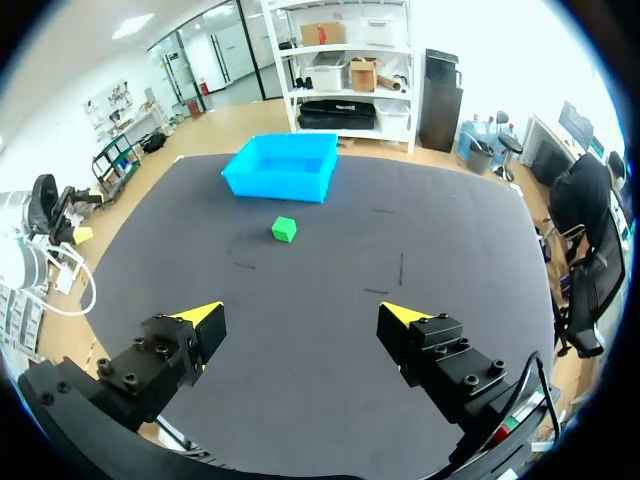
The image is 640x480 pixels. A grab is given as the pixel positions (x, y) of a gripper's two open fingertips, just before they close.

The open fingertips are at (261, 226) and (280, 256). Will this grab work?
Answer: No

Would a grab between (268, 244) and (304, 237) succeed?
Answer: No

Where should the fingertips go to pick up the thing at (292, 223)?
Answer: [[265, 237], [306, 231]]

